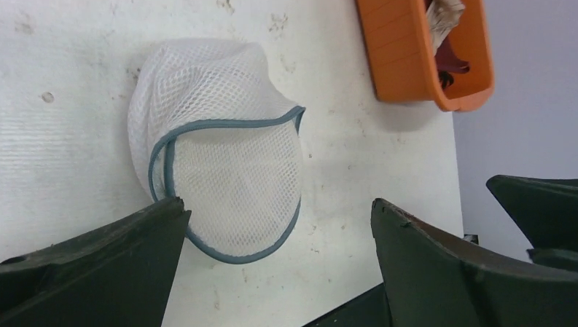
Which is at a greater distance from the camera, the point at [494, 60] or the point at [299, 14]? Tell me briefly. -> the point at [494, 60]
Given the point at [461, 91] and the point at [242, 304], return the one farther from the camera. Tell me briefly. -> The point at [461, 91], it's more distant.
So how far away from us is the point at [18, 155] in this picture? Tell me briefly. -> The point at [18, 155] sits about 7.9 inches away.
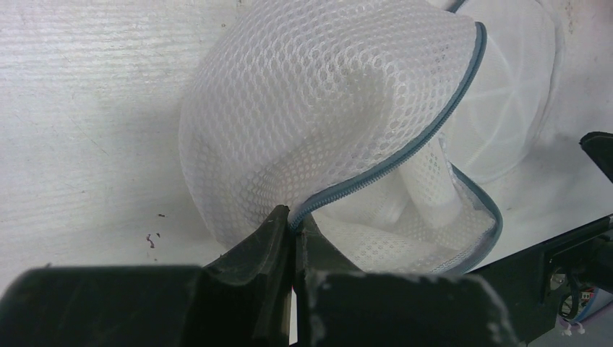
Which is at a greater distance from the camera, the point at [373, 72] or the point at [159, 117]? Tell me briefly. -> the point at [159, 117]
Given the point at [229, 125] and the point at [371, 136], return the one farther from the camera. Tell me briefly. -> The point at [229, 125], it's more distant.
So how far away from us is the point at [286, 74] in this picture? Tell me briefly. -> The point at [286, 74] sits about 5.5 inches away.
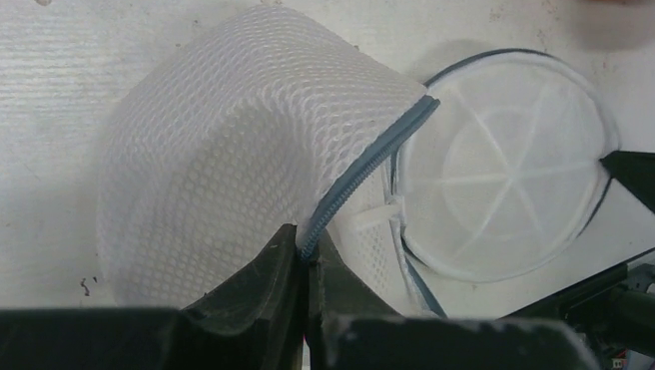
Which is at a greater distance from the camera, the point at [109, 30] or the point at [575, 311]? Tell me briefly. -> the point at [575, 311]
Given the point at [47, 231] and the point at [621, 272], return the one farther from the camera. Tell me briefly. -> The point at [621, 272], it's more distant.
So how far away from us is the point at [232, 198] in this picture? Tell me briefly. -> The point at [232, 198] sits about 6.5 inches away.
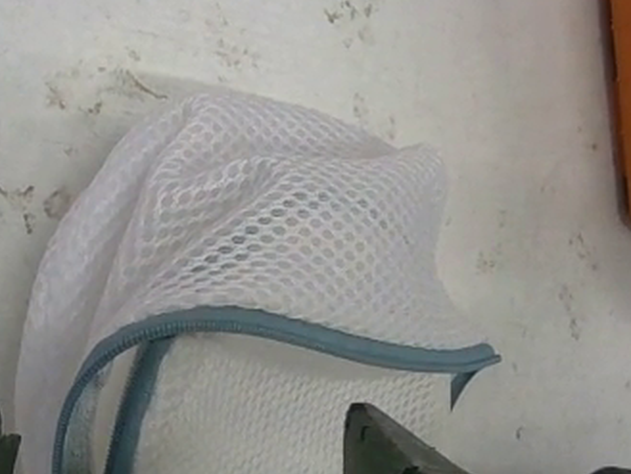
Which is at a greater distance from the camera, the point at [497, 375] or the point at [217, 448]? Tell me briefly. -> the point at [497, 375]
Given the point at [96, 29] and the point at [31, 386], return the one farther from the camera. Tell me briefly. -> The point at [96, 29], it's more distant.
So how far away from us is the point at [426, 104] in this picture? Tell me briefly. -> The point at [426, 104] sits about 14.1 inches away.
